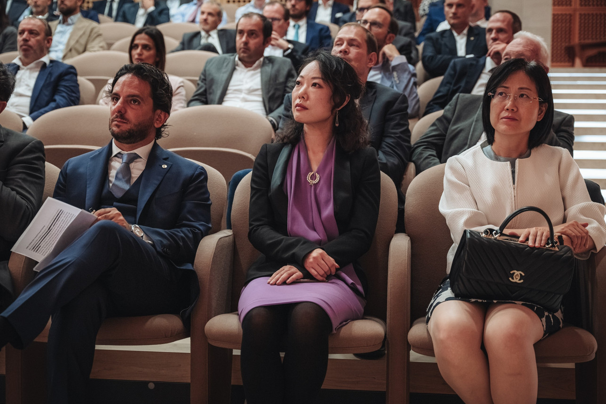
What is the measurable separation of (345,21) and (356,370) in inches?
165

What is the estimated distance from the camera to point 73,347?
1517 mm

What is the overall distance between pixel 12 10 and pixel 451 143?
5928 millimetres

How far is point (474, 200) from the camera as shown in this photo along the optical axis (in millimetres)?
1805

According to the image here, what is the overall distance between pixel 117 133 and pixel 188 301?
0.58 metres

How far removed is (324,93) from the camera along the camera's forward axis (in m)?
1.94

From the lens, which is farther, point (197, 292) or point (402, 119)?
point (402, 119)

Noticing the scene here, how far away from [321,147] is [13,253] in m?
0.98

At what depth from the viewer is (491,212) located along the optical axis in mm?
1786

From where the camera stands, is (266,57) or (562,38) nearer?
(266,57)

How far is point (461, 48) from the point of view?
422cm

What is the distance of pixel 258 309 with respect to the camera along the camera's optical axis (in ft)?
5.18

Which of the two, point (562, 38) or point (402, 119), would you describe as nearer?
point (402, 119)

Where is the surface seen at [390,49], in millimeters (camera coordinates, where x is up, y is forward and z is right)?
(865, 3487, 495)

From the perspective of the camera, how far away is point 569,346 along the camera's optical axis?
1.55 m

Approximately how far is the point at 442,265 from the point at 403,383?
1.37 ft

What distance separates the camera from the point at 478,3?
4.66 metres

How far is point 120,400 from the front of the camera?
6.43 ft

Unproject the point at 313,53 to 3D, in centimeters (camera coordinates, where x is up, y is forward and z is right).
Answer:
(50, 205, 3)

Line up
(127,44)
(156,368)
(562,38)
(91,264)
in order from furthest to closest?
(562,38) > (127,44) > (156,368) > (91,264)

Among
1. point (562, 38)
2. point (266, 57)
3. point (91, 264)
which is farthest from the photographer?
point (562, 38)

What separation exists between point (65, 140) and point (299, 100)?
1322 mm

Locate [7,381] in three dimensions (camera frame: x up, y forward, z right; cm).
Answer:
(-50, 171, -83)
